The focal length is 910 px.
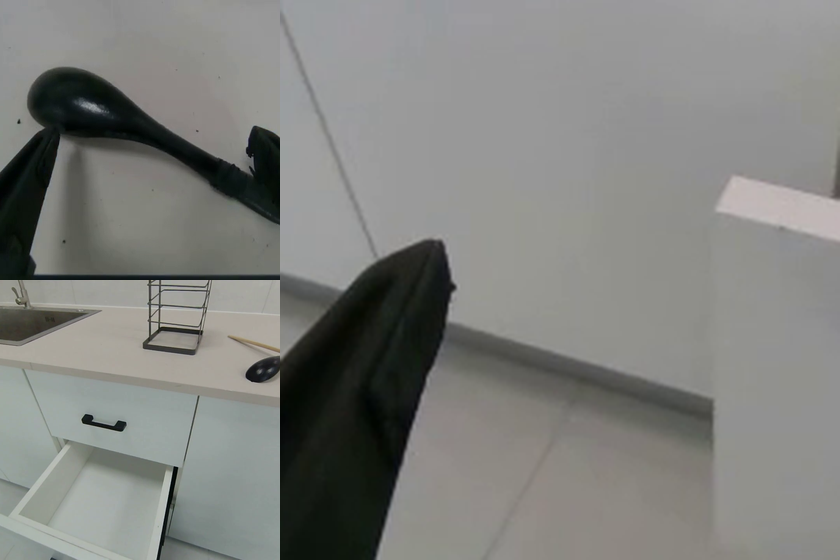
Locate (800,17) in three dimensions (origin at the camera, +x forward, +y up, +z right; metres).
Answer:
(0.458, 0.137, 0.124)

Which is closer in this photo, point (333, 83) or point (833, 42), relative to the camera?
point (833, 42)

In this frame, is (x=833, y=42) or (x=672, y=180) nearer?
(x=833, y=42)

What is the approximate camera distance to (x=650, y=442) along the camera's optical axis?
0.772m

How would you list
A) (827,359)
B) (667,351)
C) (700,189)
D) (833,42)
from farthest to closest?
1. (667,351)
2. (700,189)
3. (833,42)
4. (827,359)

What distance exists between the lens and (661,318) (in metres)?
0.665

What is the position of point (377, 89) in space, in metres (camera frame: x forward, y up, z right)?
(0.638, 0.126, -0.118)

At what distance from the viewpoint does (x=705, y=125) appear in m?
0.531

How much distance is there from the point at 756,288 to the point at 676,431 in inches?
20.11

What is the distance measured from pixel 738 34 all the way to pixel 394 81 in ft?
0.817

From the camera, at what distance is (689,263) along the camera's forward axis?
615 millimetres

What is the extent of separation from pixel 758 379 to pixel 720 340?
0.021 meters

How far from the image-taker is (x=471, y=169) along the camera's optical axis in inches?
25.58

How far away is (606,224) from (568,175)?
0.144 ft

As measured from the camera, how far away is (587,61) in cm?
54.2

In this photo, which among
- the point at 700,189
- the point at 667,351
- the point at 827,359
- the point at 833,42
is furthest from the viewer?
the point at 667,351

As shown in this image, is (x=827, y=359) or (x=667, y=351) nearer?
(x=827, y=359)

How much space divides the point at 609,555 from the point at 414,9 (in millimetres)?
428

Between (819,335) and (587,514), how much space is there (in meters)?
0.494

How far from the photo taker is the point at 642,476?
755 millimetres

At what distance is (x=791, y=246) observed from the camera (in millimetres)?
264

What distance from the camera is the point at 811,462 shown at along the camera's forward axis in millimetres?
334

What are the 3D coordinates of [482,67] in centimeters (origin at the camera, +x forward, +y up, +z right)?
(58.1, 13.1, -4.5)
